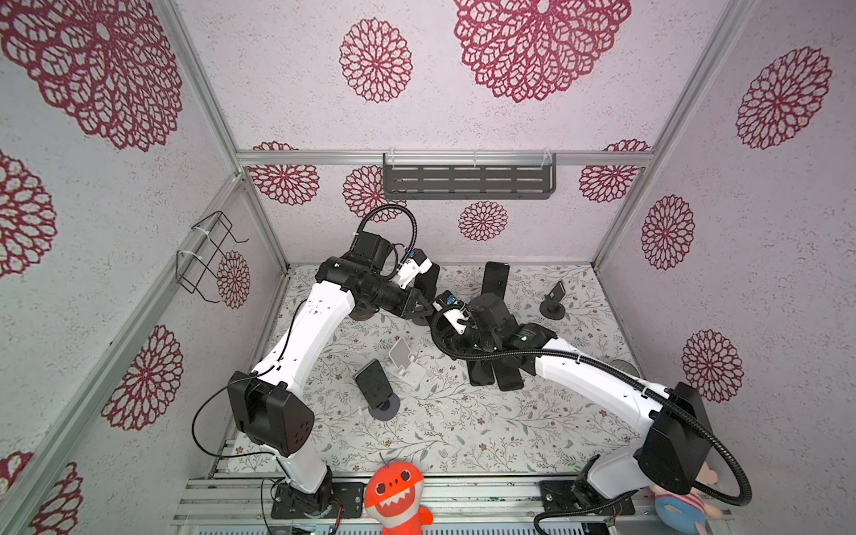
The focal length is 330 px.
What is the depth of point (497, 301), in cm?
60.2
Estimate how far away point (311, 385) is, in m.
0.940
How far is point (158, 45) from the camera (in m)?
0.698
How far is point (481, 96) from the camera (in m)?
0.843
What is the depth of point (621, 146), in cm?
94.7
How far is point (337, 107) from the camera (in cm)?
85.9
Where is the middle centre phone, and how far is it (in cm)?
(505, 363), 60.0 cm
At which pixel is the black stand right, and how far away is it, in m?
(552, 308), 1.075 m
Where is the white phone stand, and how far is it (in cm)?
(409, 368), 94.5 cm
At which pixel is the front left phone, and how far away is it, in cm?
(372, 382), 102.3 cm
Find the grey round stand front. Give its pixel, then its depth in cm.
(390, 405), 90.0 cm
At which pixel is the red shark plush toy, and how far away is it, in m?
(393, 491), 0.687 m
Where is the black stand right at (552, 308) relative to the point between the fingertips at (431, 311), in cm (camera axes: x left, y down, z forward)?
-39.7, 0.4, 32.1
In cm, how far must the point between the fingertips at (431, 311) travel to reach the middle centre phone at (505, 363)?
22.0
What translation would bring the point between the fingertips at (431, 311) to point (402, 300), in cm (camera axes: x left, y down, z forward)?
5.9, -2.6, -8.1
